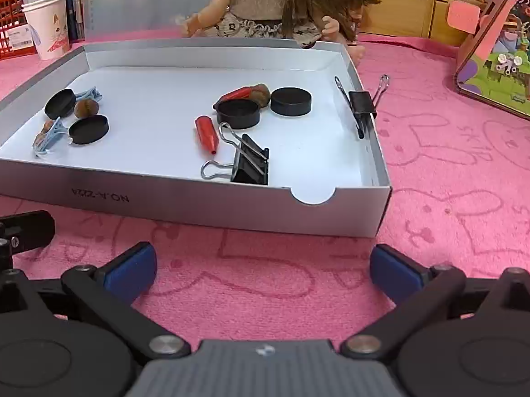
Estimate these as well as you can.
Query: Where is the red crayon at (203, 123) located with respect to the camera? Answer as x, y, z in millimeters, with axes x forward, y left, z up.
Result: [235, 45, 30]
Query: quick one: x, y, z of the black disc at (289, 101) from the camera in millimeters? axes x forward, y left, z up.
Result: [264, -18, 52]
